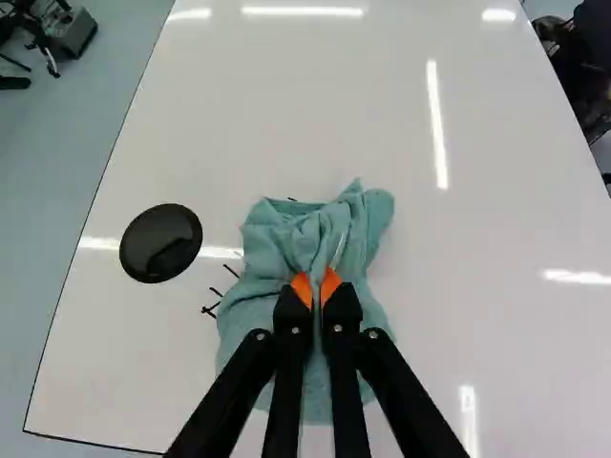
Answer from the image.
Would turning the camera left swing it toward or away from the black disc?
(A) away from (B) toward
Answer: B
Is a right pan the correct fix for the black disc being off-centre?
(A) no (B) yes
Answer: A
